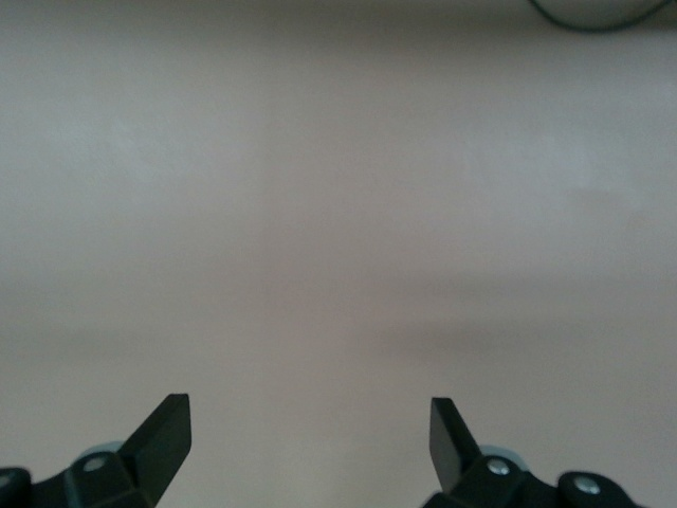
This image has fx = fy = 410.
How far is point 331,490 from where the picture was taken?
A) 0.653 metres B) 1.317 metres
A) 0.653 metres
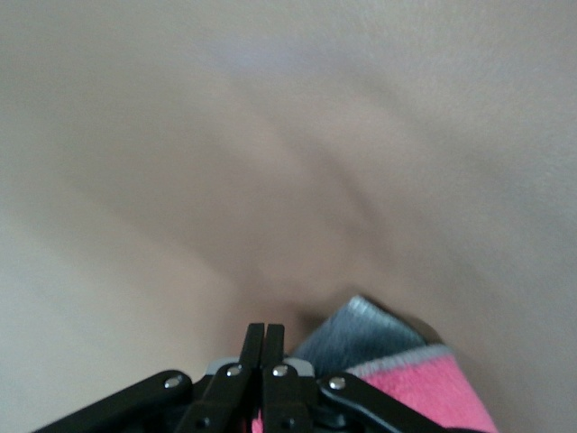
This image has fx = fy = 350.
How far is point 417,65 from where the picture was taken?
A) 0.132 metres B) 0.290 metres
A) 0.132 metres
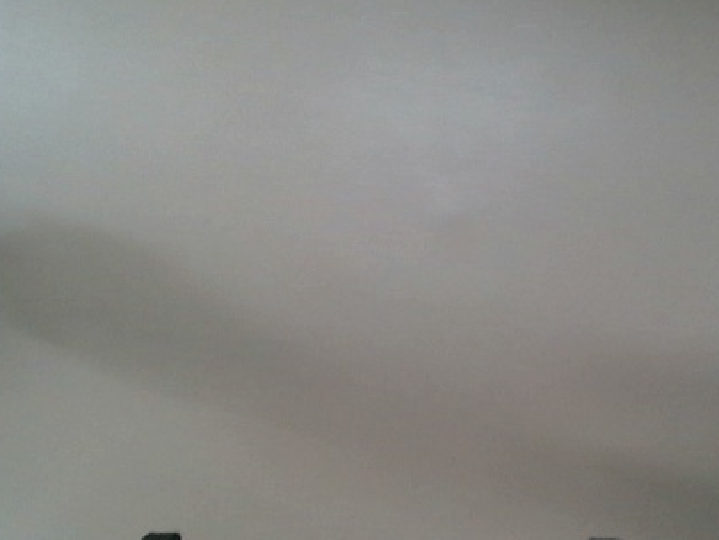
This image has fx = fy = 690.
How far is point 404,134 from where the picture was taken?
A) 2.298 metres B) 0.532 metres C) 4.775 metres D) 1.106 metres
B) 0.532 metres
